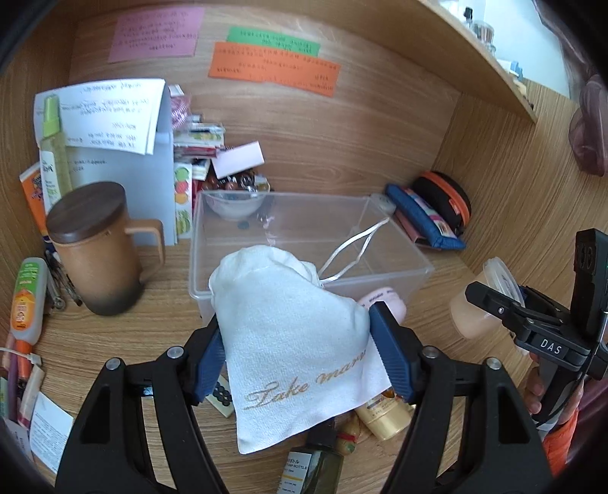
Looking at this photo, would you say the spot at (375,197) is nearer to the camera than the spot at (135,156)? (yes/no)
no
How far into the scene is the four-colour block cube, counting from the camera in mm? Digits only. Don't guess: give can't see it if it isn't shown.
can't see it
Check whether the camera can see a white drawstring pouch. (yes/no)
yes
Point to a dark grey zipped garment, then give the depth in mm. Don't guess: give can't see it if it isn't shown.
can't see it
